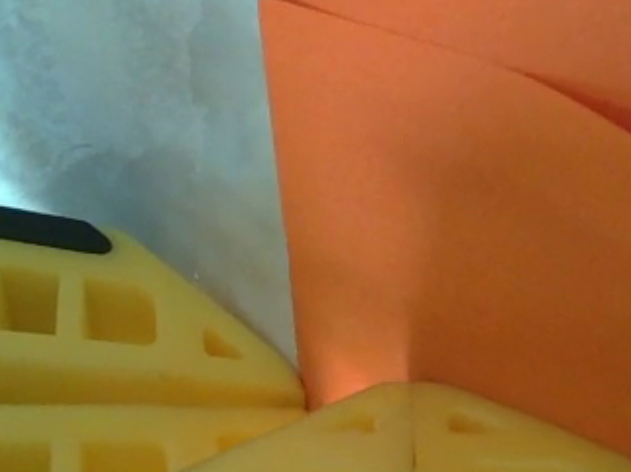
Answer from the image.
Prompt: How far is the orange sheet @ (496, 242) from my fingertips?
A. 0.032 metres
B. 0.054 metres
Response: A

